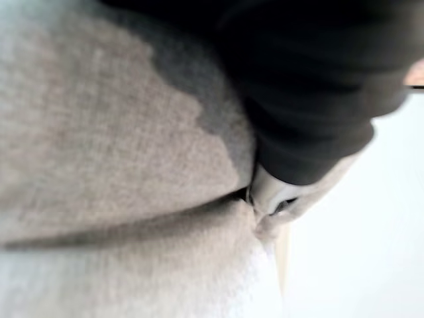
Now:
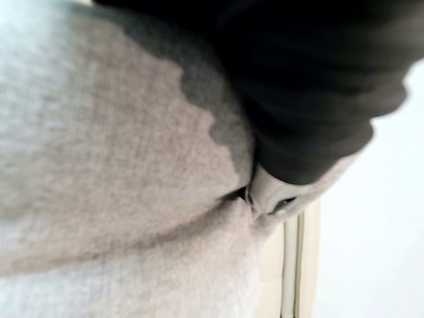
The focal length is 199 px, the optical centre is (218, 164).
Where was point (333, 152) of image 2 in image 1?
on the gripper
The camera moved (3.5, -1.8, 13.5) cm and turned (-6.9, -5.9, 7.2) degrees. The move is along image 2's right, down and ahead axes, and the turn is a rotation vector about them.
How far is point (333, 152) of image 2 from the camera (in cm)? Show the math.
Match in image 1: it moves with the camera, so can't triangulate
Depth: about 5.9 cm
